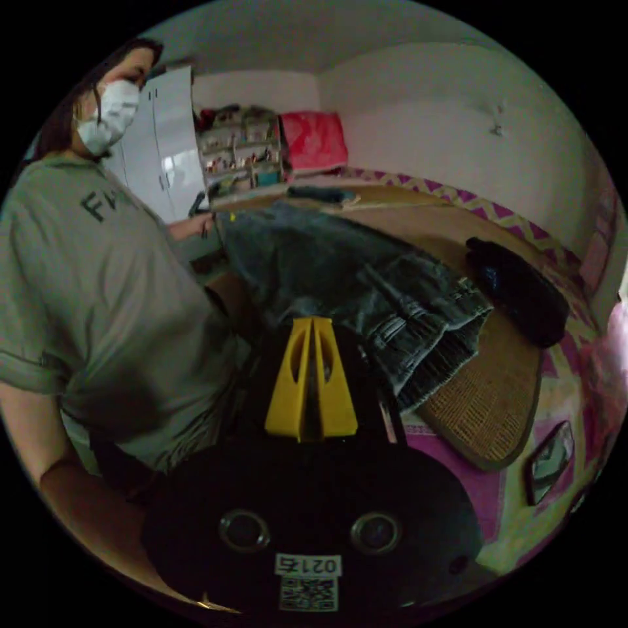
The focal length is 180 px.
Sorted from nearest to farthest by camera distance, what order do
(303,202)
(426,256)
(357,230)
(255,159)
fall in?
(426,256) < (357,230) < (303,202) < (255,159)

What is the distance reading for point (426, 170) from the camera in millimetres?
1451

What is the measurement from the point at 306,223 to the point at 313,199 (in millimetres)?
394

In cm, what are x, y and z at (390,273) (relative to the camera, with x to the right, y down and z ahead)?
(18.2, -11.1, 40.8)

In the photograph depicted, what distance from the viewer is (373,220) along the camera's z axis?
768 millimetres

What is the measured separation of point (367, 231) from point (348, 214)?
0.283m

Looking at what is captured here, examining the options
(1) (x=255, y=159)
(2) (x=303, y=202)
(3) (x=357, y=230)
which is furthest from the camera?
(1) (x=255, y=159)

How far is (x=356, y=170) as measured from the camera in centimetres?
225.2

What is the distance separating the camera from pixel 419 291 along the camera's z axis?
34.4cm

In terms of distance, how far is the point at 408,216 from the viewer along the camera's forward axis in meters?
0.860

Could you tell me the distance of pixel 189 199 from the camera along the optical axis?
1.747 m

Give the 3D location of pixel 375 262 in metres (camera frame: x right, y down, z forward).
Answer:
(0.162, -0.149, 0.453)

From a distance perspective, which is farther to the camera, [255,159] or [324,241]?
[255,159]

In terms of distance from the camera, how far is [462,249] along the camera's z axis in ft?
1.899

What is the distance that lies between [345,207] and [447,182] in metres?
1.587

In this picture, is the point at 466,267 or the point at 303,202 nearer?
the point at 466,267

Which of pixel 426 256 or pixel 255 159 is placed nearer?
pixel 426 256

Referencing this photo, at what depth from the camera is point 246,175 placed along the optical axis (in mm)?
2270

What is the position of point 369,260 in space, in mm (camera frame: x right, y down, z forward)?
(149, -157, 463)

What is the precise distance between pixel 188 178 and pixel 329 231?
2409 mm

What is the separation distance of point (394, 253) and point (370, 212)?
0.563 m

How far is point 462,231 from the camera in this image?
754 mm

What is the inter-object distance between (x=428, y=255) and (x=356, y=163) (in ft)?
9.322
